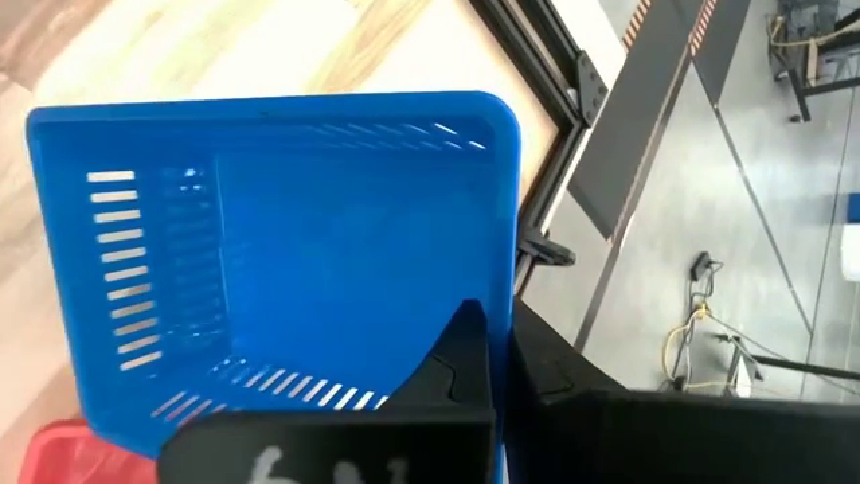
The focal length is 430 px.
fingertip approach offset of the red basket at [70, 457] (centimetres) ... 7.2
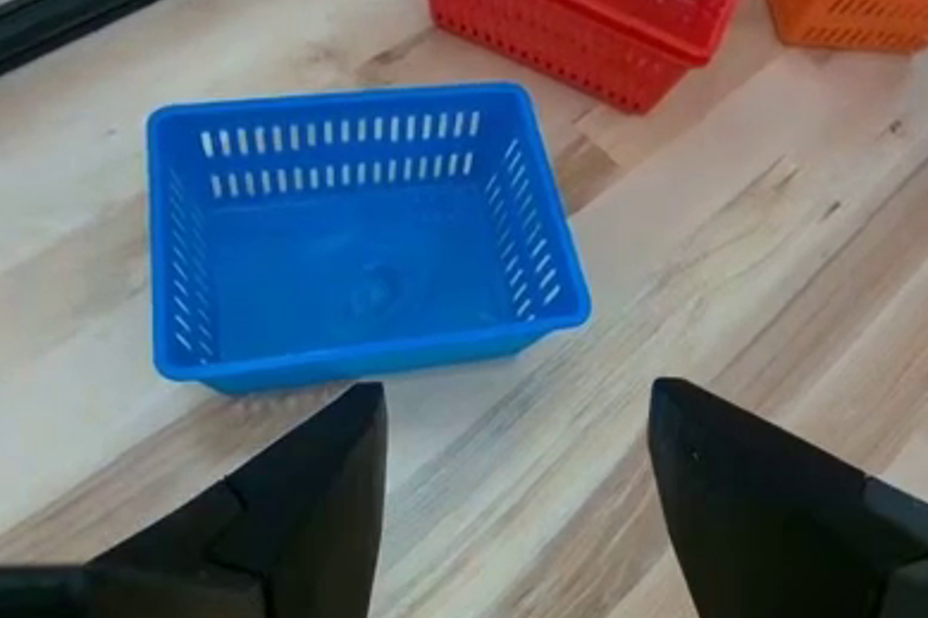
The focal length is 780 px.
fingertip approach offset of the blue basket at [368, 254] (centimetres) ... 23.6
